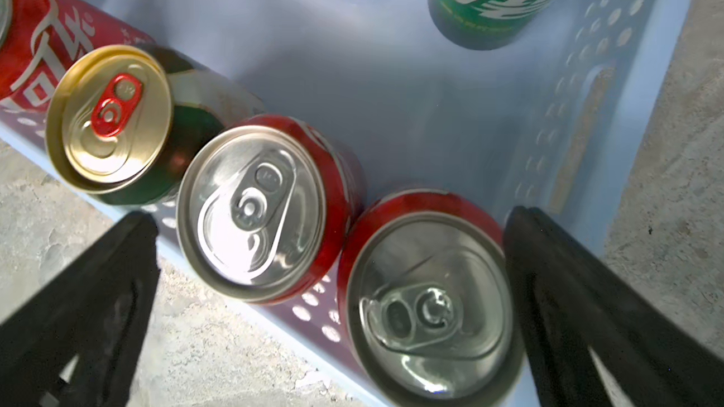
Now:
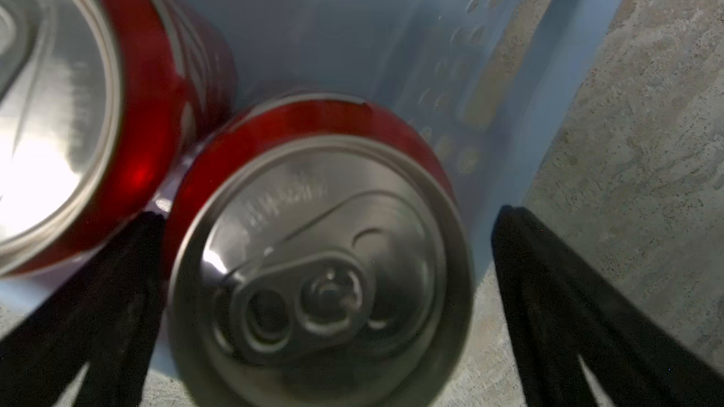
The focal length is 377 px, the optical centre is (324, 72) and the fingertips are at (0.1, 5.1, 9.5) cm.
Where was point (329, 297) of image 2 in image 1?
[434, 311]
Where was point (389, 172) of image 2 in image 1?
[462, 233]
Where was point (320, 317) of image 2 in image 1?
[430, 323]
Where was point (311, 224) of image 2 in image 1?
[418, 265]
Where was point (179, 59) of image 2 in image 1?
[345, 190]
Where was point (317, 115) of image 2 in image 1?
[415, 201]
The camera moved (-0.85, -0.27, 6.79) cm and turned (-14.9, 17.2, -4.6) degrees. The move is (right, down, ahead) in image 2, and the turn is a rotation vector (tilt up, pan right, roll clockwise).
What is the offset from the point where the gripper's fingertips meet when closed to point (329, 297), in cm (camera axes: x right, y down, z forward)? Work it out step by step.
In image 1: (434, 311)
Lens distortion: small
Without the rotation = (434, 311) rotated by (14.9, -17.2, 4.6) degrees = (299, 188)
Parallax in y = 188 - 297 = -109 px
Pixels from centre = 188 - 72 = 116 px
Depth = (focal length * move down - pixels from centre * move ahead) / parallax = (377 * (-0.27) - 116 * 6.79) / (-109) = (-101.79 - 787.64) / (-109) = -889.43 / (-109) = 8.2 cm
Right of the camera: about 0.1 cm
Down from the camera: about 4.6 cm
Offset = (right, down, depth) - fingertips = (0.1, 4.6, 8.2) - (0.1, 5.1, 9.5) = (0.0, -0.5, -1.3) cm
Between the fingers? maybe
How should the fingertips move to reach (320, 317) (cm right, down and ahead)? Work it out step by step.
In image 1: (430, 323)
Lens distortion: small
Without the rotation = (430, 323) rotated by (14.9, -17.2, 4.6) degrees = (294, 197)
Parallax in y = 197 - 317 = -120 px
Pixels from centre = 197 - 72 = 125 px
Depth = (focal length * move down - pixels from centre * move ahead) / parallax = (377 * (-0.27) - 125 * 6.79) / (-120) = (-101.79 - 848.75) / (-120) = -950.54 / (-120) = 7.9 cm
Right of the camera: about -0.1 cm
Down from the camera: about 4.8 cm
Offset = (right, down, depth) - fingertips = (-0.1, 4.8, 7.9) - (0.1, 5.1, 9.5) = (-0.2, -0.3, -1.6) cm
Between the fingers? yes
